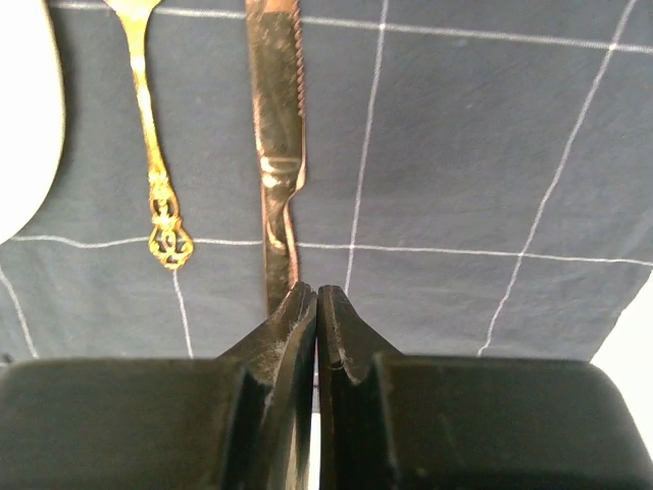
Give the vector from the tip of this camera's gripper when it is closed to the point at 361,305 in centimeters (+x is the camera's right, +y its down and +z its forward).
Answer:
(2.3, 1.6, 7.1)

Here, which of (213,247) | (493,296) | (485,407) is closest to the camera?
(485,407)

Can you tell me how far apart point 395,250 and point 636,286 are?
5.52 inches

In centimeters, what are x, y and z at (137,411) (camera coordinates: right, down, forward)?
(-1.4, 1.3, 3.0)

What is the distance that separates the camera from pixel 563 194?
18.5cm

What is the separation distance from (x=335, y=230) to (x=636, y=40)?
0.139 metres

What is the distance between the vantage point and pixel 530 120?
0.164 metres

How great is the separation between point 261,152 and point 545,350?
0.209 metres

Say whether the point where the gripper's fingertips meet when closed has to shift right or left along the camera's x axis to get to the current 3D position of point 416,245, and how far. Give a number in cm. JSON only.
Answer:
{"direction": "right", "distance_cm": 4.9}

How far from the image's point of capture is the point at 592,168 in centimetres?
17.8

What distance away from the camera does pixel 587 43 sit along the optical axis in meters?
0.148

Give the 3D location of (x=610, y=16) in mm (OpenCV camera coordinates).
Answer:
(104, -81, 144)

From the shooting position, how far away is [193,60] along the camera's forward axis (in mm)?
147

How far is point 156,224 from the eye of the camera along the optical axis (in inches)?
7.31

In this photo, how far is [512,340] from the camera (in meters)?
0.240

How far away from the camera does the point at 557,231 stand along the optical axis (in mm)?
196

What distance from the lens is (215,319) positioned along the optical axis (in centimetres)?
22.3

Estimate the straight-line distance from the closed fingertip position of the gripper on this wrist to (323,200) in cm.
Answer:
5.0

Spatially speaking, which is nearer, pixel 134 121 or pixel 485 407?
pixel 485 407

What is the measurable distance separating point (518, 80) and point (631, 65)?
0.043 meters

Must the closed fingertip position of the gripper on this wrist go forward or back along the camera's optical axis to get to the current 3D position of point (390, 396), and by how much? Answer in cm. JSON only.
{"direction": "back", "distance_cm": 11.8}

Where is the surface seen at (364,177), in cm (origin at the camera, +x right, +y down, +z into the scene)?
(1.8, -2.9, 17.7)

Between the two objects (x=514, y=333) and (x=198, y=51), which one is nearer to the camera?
(x=198, y=51)

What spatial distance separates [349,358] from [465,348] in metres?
0.189

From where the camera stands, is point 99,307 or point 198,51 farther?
point 99,307

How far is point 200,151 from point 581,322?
0.230 metres

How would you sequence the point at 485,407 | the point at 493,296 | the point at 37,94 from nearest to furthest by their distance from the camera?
the point at 485,407
the point at 37,94
the point at 493,296
